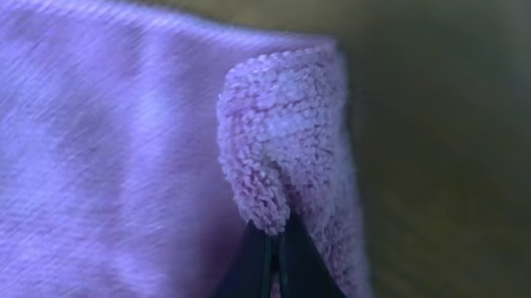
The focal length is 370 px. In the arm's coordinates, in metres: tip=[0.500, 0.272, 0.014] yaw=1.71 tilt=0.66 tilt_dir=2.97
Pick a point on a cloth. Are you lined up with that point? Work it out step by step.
Cloth: at (102, 106)
Spot straight below the gripper: (268, 244)
Offset right in the image: about -0.045 m
Offset up in the image: about 0.036 m
Image right, in the arm's axes = (cos(yaw), sin(yaw)) = (cos(1.71), sin(1.71)) = (-0.139, 0.990)
Image up, in the arm's axes = (-sin(yaw), cos(yaw)) = (-0.990, -0.139)
Move = offset right * image right + offset up * image up = -0.045 * (-0.139, 0.990) + 0.036 * (-0.990, -0.139) = (-0.029, -0.050) m
Target = tip + move = (0.500, 0.272) + (-0.029, -0.050) = (0.471, 0.222) m
Distance to move = sqrt((-0.029)^2 + (-0.050)^2) = 0.058 m
Lined up (within 0.02 m)? 0.058 >= 0.02, so no
